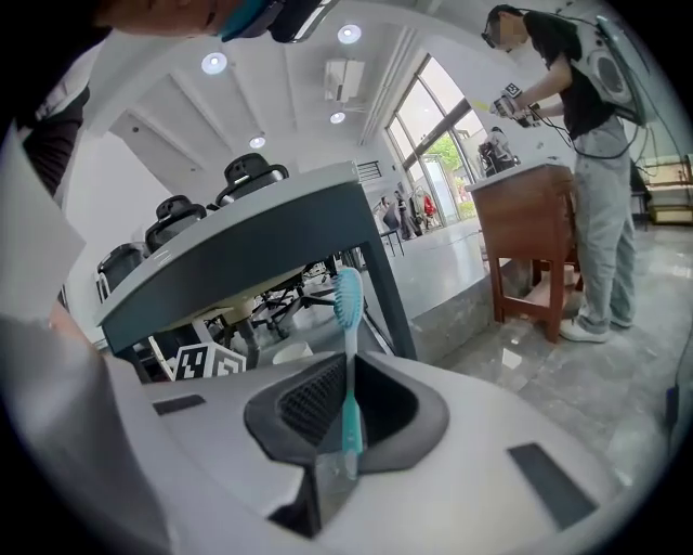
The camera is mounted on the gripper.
Order pixel column 455, row 180 and pixel column 313, row 139 by distance to the camera: which is closest?
A: pixel column 313, row 139
B: pixel column 455, row 180
Answer: B
Estimate how far from the lens pixel column 266, row 242 is.
A: 0.81 m
B: 0.39 m
C: 0.19 m
D: 1.67 m
Answer: C
Estimate how far from the lens pixel column 362, row 332 is.
A: 0.47 m
B: 0.67 m
Answer: A
depth of pixel column 236, row 271
A: 0.19 m
B: 0.02 m
C: 0.04 m
D: 0.09 m
Answer: A
